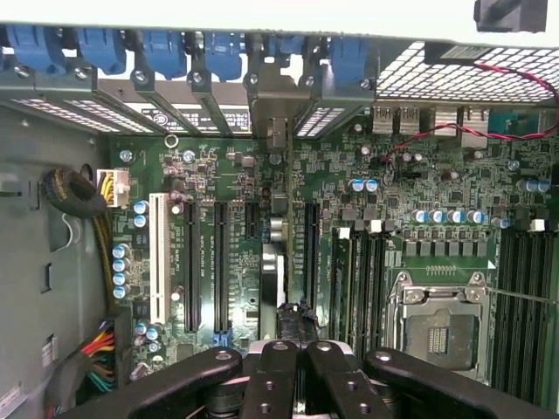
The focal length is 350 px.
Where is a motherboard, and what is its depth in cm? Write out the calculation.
Position in the image: (395, 242)
Endpoints: (114, 236), (549, 258)
Apparent span = √((549 − 114)² + (258 − 236)²) = 436 px
Actual span ≈ 31.0 cm
Depth = focal length × actual span / apparent span = 350 × 31.0 / 436 = 24.9 cm
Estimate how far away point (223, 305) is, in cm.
23.9
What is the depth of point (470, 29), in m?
0.087
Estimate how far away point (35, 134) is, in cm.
16.3
